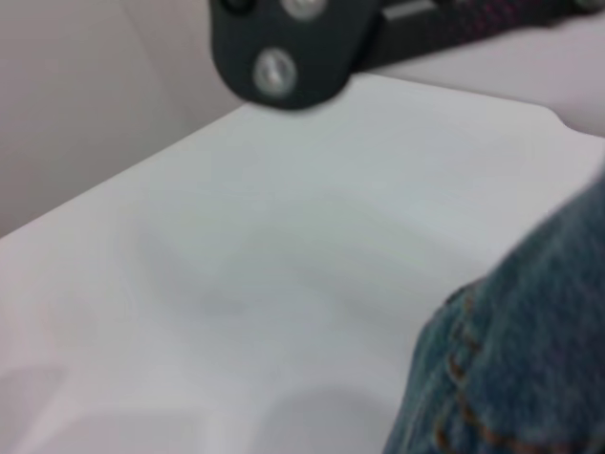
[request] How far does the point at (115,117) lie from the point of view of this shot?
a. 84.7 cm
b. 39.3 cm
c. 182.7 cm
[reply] a. 84.7 cm
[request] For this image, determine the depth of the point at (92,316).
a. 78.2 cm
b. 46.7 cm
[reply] b. 46.7 cm
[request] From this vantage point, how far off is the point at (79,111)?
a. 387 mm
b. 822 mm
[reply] b. 822 mm
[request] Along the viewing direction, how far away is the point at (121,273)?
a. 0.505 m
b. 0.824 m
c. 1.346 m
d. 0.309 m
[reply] a. 0.505 m
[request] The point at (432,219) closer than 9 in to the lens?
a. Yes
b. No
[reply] b. No
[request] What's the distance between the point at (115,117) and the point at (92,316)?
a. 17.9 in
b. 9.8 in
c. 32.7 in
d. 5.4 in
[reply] a. 17.9 in
